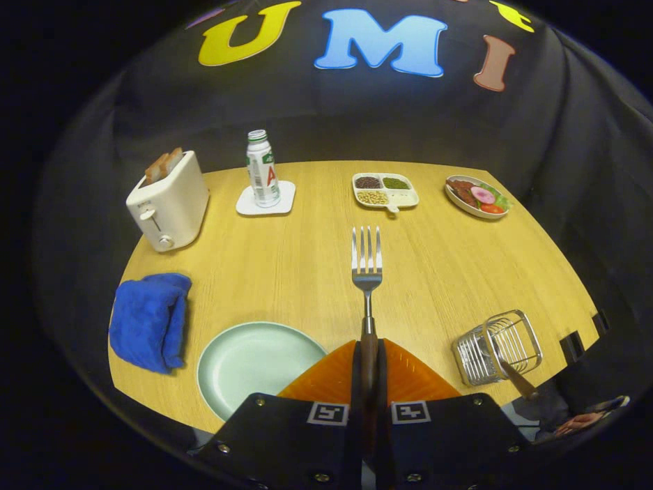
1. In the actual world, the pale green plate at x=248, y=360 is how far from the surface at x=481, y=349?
about 31.6 centimeters
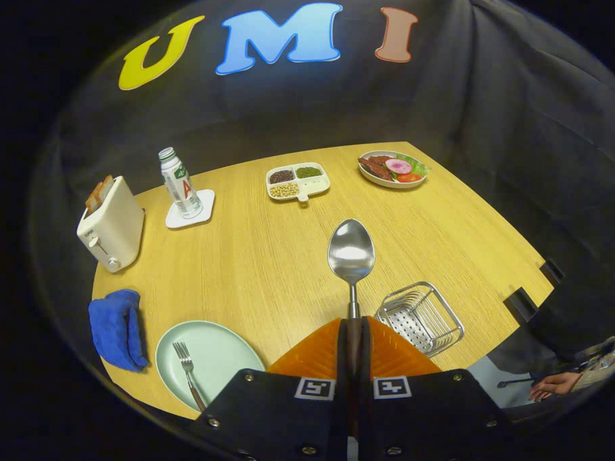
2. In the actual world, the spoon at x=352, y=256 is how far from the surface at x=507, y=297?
about 34.9 centimeters
